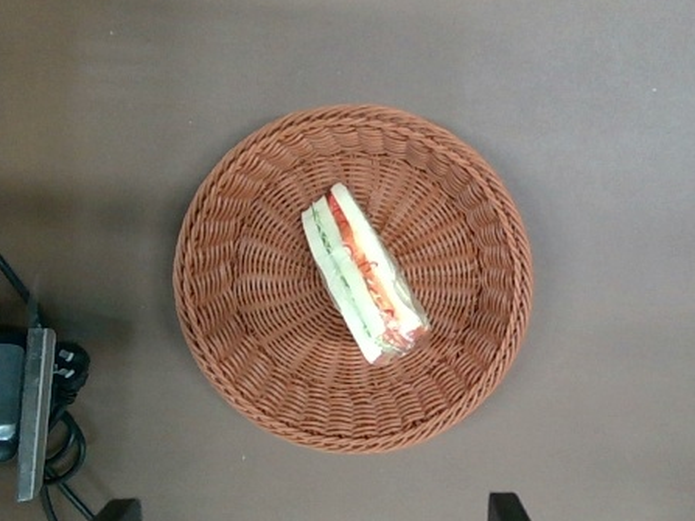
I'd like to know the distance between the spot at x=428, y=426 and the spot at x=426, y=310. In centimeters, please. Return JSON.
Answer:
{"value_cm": 10.1}
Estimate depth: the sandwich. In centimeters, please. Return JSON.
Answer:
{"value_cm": 45.5}
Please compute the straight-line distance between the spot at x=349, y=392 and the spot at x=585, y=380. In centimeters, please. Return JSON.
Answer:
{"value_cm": 22.6}
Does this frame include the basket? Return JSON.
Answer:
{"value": true}
